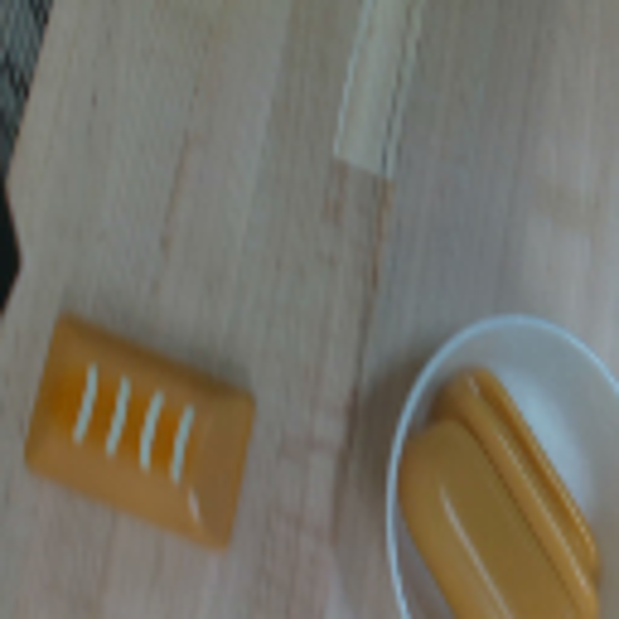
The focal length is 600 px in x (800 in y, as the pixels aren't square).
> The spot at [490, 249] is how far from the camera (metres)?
0.302m
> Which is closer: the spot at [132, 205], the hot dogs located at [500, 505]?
the hot dogs located at [500, 505]
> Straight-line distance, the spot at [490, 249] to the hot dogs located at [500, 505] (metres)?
0.102m
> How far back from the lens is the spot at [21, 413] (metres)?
0.289m
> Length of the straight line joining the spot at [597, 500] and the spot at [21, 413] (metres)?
0.266m
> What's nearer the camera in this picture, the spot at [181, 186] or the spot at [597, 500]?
the spot at [597, 500]
